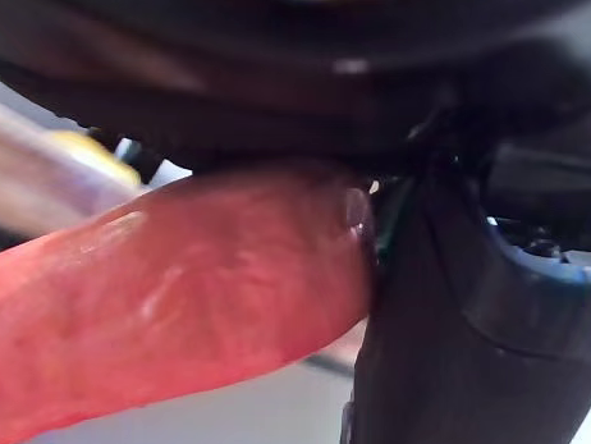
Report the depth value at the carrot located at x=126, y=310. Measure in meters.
0.073 m from the camera.

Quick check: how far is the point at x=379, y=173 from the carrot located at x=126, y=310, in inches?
I'd say 2.1 in.

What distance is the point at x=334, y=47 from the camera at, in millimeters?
About 44 mm from the camera.

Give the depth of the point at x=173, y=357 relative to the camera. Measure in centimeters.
About 7.1 cm from the camera.

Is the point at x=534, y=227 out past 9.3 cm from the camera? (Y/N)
N.

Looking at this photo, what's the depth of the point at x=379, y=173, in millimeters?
Maybe 67 mm.

